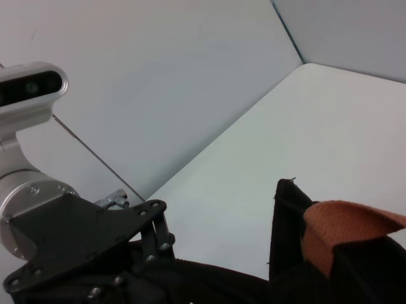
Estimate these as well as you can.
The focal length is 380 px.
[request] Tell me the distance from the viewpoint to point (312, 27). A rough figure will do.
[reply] 25 inches
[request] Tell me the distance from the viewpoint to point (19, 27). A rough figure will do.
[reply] 22 inches
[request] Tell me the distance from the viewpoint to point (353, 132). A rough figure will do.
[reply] 21 inches
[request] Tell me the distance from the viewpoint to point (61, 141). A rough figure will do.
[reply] 25 inches
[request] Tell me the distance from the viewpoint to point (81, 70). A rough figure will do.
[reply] 24 inches
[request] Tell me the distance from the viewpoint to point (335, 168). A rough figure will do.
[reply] 20 inches
